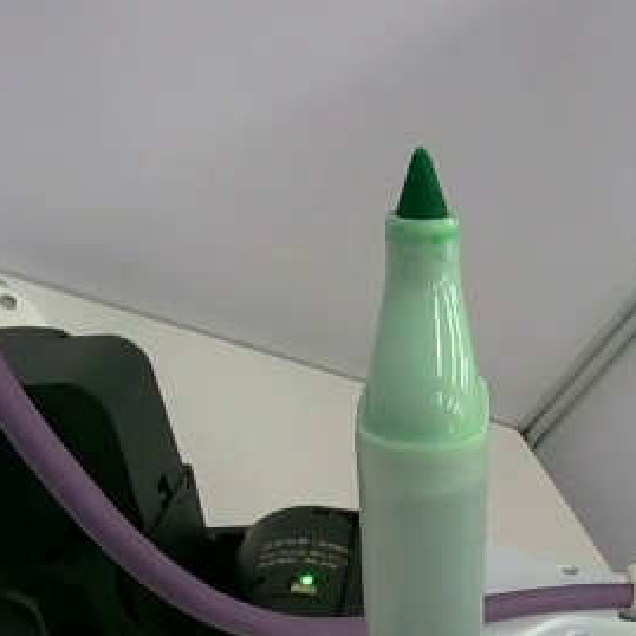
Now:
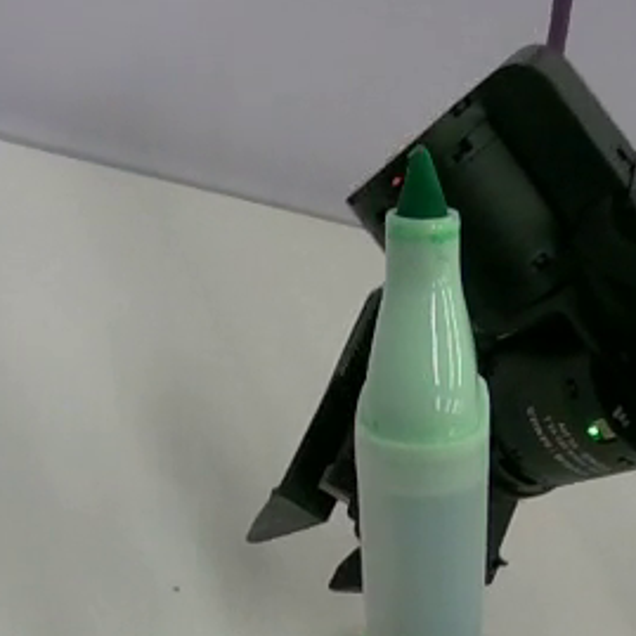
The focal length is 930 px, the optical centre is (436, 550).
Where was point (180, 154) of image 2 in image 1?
[167, 298]
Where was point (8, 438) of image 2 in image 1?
hidden
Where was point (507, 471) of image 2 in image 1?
hidden
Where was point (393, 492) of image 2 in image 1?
moved
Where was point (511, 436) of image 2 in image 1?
hidden
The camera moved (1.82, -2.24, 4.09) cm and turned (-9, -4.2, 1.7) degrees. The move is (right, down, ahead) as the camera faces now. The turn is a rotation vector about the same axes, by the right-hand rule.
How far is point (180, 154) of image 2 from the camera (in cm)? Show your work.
Same point in image 1: (167, 298)
Lens distortion: small
With the camera's turn undone = (167, 298) rotated by (9, 4.2, -1.7) degrees = (217, 147)
Disparity in x = 217 - 180 = 37 px
Pixels from centre = 217 - 436 = -219 px
Depth = (focal length · move right - pixels from centre · move ahead) / disparity = (930 · 1.82 - (-219) · 4.09) / 37 = (1692.6 - (-895.71)) / 37 = 2588.31 / 37 = 70.0 cm
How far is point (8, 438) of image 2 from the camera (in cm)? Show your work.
Same point in image 1: hidden, so can't triangulate
Estimated depth ≈ 46.0 cm
